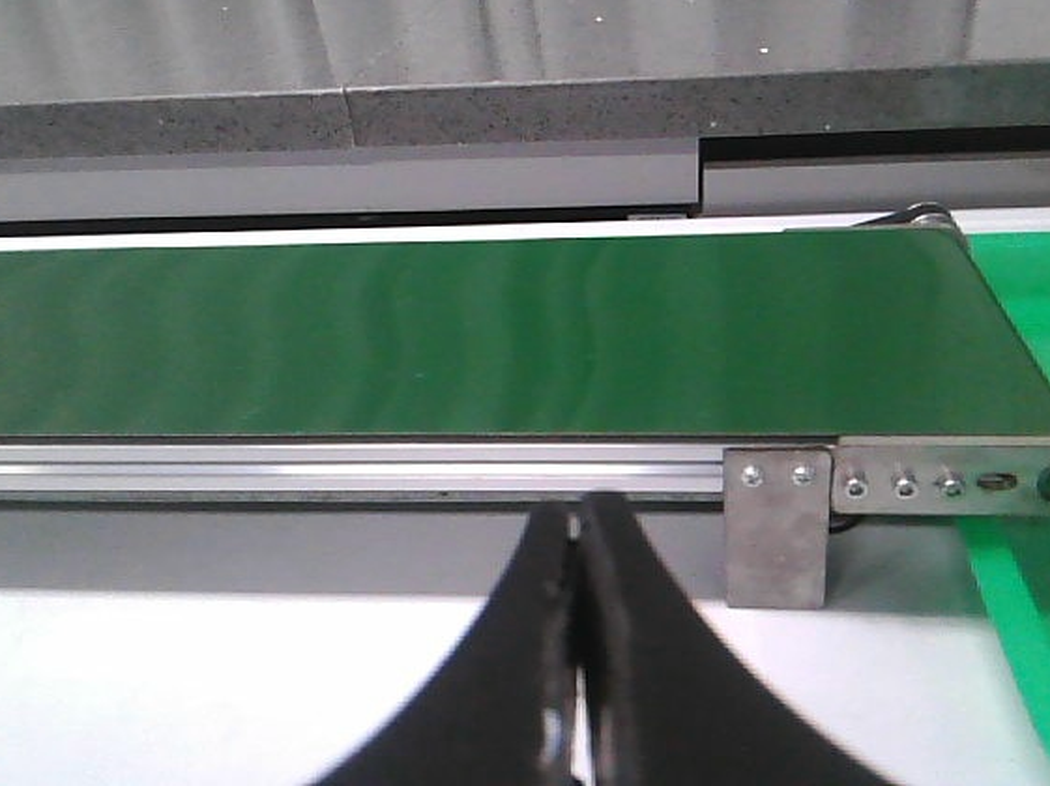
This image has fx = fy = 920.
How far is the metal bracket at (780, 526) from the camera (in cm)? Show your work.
Physical span: about 3.3 cm
Edges: (727, 526), (828, 526)
Span in the image = 828 - 727 = 101 px
Distance from the camera = focal length * physical span / span in the image = 920 * 3.3 / 101 = 30.1 cm
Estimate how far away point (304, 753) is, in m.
0.29
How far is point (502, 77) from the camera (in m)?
0.59
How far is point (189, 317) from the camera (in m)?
0.39
